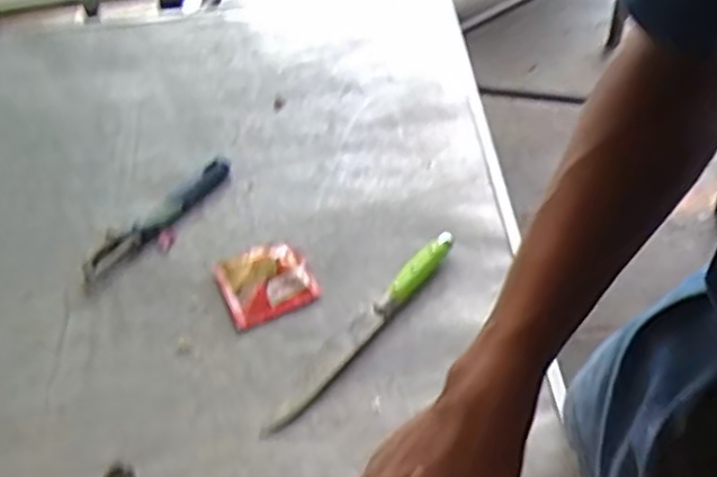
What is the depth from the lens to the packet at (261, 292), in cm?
68.5
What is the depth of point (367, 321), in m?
0.64
